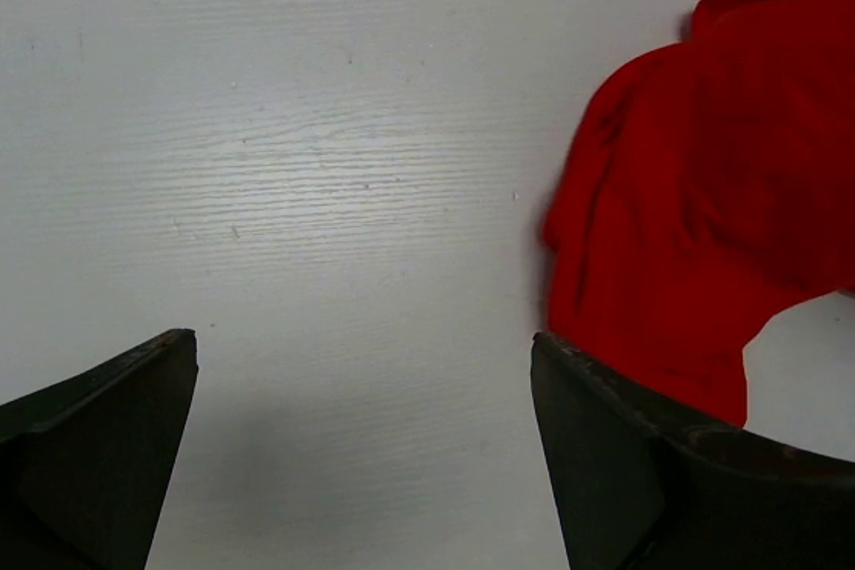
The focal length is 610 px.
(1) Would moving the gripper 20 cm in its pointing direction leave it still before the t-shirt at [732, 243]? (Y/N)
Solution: N.
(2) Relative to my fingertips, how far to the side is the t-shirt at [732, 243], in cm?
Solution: Estimate: 20.2 cm right.
